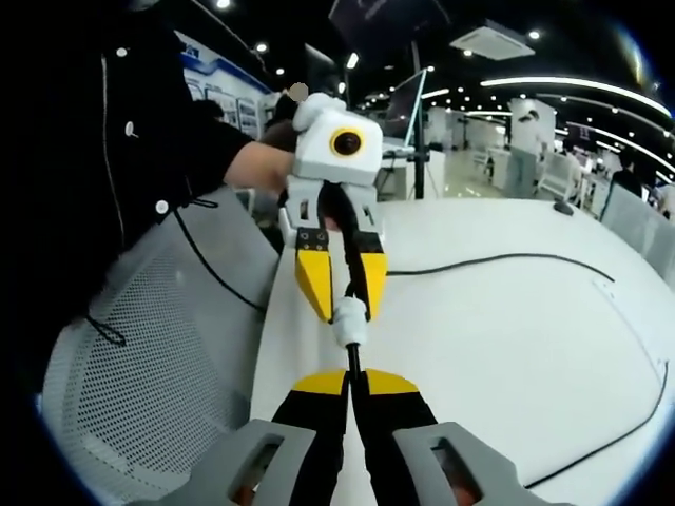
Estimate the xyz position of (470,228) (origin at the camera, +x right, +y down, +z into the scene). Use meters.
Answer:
(0.269, -0.072, 0.426)

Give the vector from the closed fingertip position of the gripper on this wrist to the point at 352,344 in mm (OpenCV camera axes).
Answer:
(0, -14, -2)

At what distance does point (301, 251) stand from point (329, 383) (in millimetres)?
91

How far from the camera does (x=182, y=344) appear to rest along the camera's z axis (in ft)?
0.522

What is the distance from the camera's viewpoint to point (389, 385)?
8.6 centimetres

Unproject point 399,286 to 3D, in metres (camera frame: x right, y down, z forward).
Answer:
(0.072, 0.033, 0.297)

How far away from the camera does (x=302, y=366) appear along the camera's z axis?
0.675 feet

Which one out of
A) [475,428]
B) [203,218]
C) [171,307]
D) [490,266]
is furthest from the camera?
[490,266]

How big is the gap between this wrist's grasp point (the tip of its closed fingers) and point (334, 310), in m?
0.036

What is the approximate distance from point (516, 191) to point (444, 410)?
3.565 m

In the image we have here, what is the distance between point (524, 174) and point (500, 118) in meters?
2.357

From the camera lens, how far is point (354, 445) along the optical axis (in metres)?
0.133

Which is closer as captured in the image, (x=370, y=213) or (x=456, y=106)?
(x=370, y=213)

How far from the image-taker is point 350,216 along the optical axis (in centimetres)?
18.9

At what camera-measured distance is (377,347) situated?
219 millimetres

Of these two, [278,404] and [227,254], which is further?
[227,254]

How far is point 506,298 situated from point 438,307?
0.351ft

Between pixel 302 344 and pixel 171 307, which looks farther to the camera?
pixel 302 344

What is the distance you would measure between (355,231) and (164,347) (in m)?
0.202

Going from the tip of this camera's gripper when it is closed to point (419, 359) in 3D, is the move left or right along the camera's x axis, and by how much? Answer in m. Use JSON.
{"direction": "right", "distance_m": 0.068}

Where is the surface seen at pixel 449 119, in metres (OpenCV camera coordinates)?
(2.518, -3.458, 4.204)

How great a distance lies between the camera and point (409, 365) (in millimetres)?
195

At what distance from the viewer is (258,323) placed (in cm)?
27.4

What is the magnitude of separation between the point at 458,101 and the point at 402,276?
5.750 meters

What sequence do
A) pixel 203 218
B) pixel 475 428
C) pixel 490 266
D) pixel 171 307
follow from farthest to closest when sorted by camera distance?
pixel 490 266 > pixel 203 218 > pixel 171 307 > pixel 475 428

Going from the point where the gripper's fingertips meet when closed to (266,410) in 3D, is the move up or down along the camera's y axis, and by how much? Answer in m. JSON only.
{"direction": "down", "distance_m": 0.075}

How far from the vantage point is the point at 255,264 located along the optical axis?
33.1 centimetres
